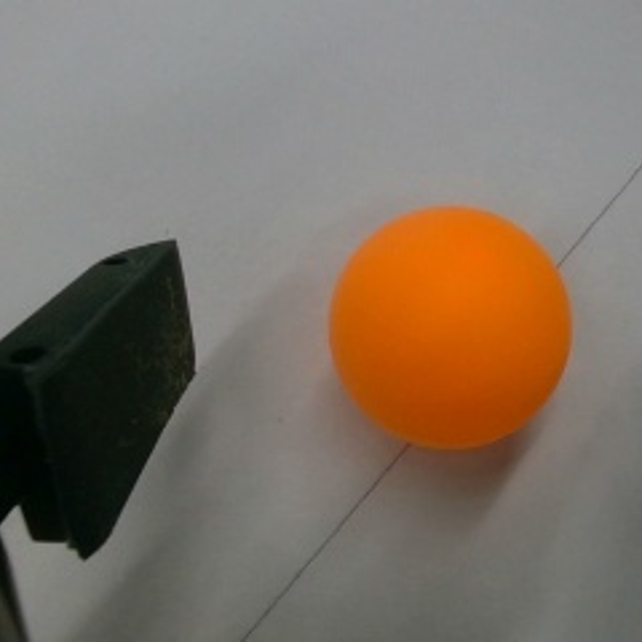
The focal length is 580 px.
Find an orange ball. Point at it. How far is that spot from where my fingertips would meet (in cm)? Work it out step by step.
Where the fingertips would meet: pixel (421, 295), depth ≈ 10.8 cm
Orange ball: pixel (448, 314), depth ≈ 8.1 cm
Forward = object depth - fingertip depth = 8.1 - 10.8 = -2.7 cm
Right of the fingertips ≈ 0.3 cm
Down from the fingertips ≈ 0.4 cm
Straight-line distance = √(forward² + right² + down²) = √((-2.7)² + 0.3² + 0.4²) = 2.7 cm
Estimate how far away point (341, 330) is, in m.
0.088
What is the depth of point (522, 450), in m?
0.112
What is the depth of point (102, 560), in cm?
9.8
